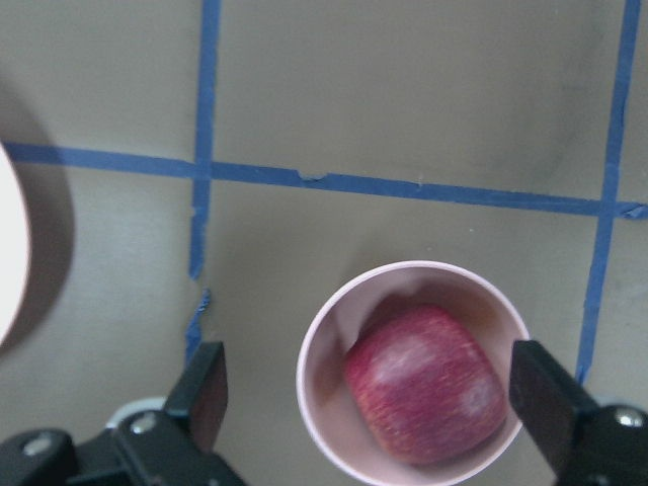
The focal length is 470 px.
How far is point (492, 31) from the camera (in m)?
0.269
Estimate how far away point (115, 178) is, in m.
0.261
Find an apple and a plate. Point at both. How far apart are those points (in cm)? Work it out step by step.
Apple: pixel (426, 387), depth ≈ 22.2 cm
Plate: pixel (14, 227), depth ≈ 23.9 cm
Offset in the image plane ≈ 21.9 cm
Depth offset = 23.9 - 22.2 = 1.7 cm
Distance = sqrt(offset in the image plane^2 + depth offset^2) = sqrt(21.9^2 + 1.7^2) = 22.0 cm
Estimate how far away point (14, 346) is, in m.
0.267
